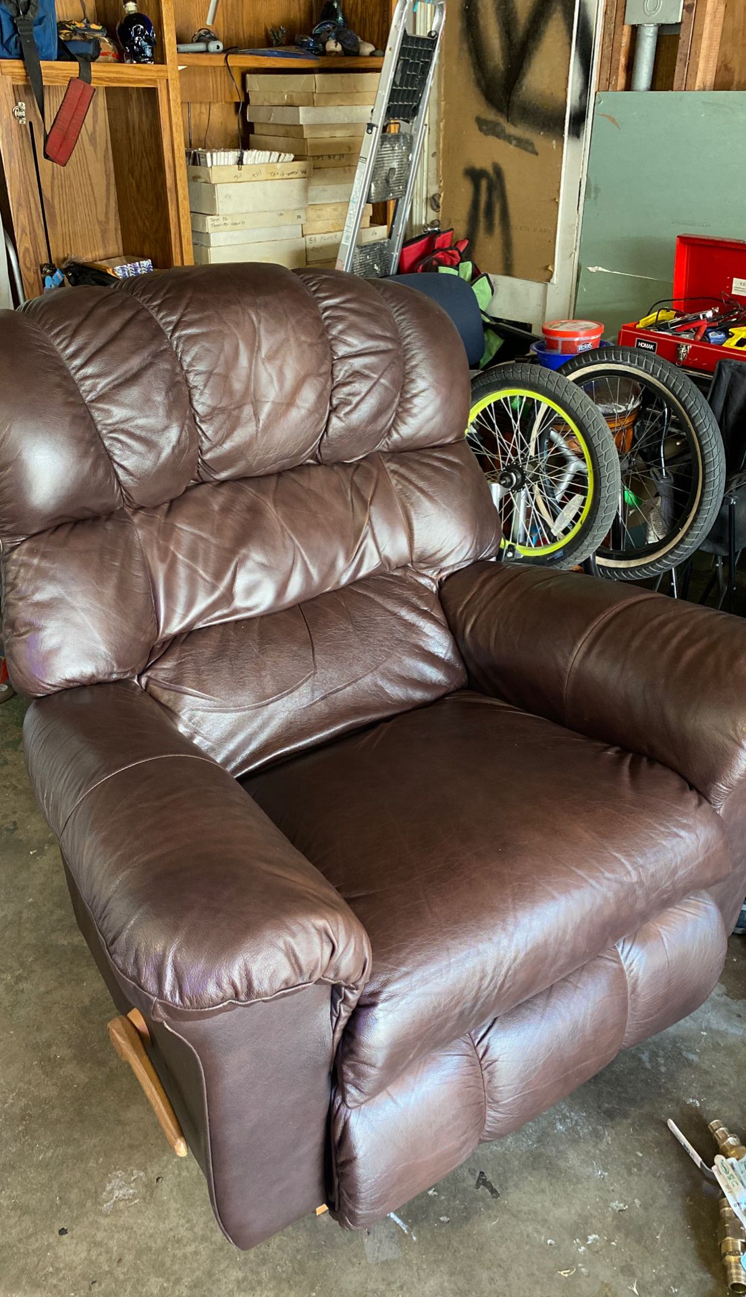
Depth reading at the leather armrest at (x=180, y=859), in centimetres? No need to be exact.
163 centimetres

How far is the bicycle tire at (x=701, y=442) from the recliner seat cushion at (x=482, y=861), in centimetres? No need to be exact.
131 centimetres

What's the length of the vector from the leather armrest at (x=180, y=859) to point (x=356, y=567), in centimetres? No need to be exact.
81 centimetres

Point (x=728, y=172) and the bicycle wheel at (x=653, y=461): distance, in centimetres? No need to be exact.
87 centimetres

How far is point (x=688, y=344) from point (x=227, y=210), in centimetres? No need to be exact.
141 centimetres

